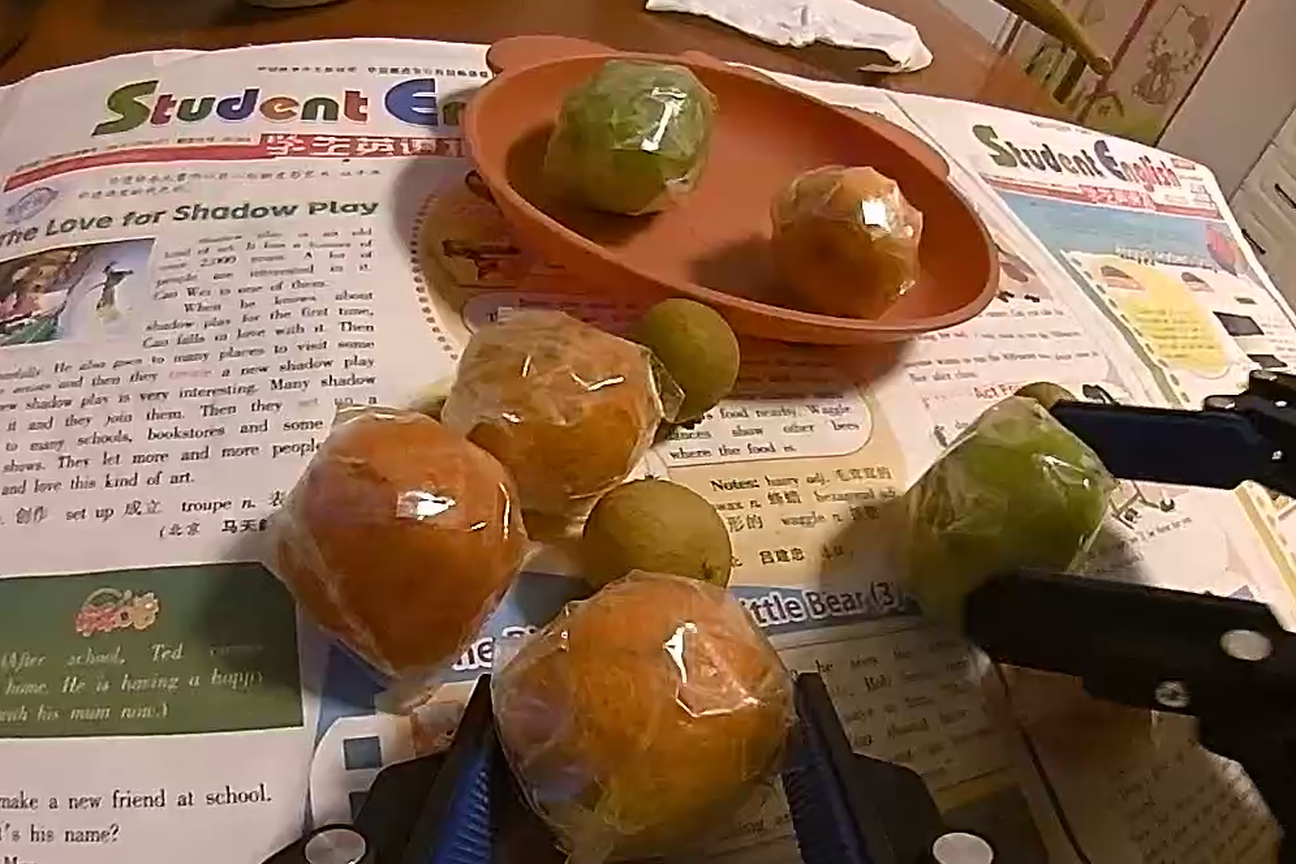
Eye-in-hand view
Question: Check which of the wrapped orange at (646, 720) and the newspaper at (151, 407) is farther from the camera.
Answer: The newspaper is farther.

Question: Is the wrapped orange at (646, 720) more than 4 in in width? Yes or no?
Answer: no

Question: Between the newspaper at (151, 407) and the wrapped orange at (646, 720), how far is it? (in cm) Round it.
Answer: Approximately 13 cm.

